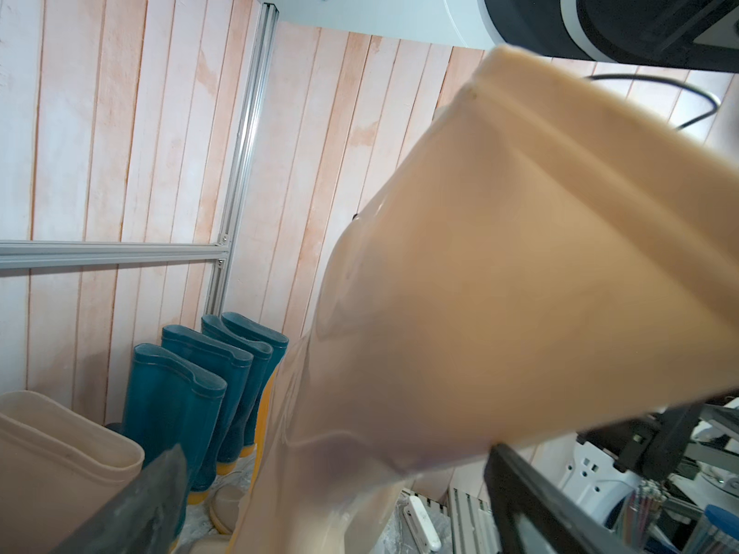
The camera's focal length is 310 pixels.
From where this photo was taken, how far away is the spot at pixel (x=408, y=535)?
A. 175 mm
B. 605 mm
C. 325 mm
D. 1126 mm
B
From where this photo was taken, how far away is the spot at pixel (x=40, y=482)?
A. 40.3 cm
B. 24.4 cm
B
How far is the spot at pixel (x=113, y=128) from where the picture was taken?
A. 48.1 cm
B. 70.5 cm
A
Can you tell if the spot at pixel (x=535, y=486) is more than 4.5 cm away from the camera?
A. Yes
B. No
A
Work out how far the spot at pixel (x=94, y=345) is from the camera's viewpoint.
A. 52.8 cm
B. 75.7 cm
A
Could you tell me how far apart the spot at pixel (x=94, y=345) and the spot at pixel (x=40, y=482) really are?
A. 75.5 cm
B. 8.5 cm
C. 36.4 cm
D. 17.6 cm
C
